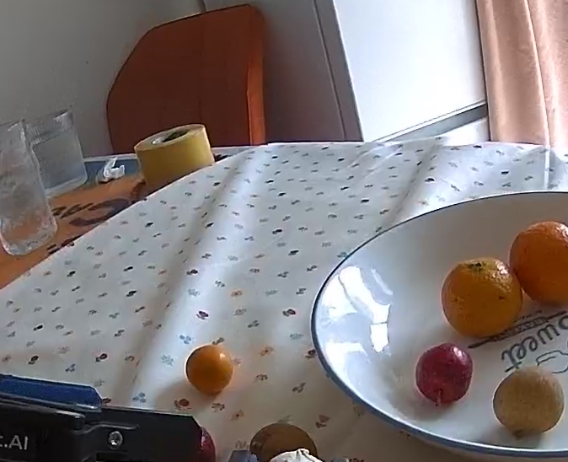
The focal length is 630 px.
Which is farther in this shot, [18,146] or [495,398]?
[18,146]

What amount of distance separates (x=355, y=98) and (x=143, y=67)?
547 millimetres

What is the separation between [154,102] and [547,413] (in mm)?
1263

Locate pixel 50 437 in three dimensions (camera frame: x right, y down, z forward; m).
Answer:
(-0.063, 0.054, 0.154)

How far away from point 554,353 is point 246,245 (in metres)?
0.26

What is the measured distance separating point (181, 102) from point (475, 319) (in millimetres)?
1125

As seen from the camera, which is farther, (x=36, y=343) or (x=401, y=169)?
(x=401, y=169)

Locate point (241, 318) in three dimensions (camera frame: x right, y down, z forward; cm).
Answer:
(-2.6, 5.2, 37.4)

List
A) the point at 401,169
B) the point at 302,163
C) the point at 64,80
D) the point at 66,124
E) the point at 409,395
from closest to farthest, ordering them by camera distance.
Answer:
the point at 409,395, the point at 401,169, the point at 302,163, the point at 66,124, the point at 64,80

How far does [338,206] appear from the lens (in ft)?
1.64

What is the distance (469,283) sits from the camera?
0.928 feet

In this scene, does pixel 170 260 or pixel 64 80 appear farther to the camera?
pixel 64 80

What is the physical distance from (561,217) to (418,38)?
902 millimetres

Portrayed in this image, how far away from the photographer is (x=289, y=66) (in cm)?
123.6

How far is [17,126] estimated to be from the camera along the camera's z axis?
0.58 metres

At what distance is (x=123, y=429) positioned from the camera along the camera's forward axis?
0.611 feet

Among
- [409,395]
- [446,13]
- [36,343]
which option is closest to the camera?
[409,395]

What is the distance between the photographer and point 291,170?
61.1 centimetres

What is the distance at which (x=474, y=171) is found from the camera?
0.50 m

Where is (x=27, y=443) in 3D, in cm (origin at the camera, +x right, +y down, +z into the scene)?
(-6.9, 5.5, 15.1)

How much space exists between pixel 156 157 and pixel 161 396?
38.7 centimetres

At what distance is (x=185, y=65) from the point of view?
4.335 ft

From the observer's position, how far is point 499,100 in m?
1.24
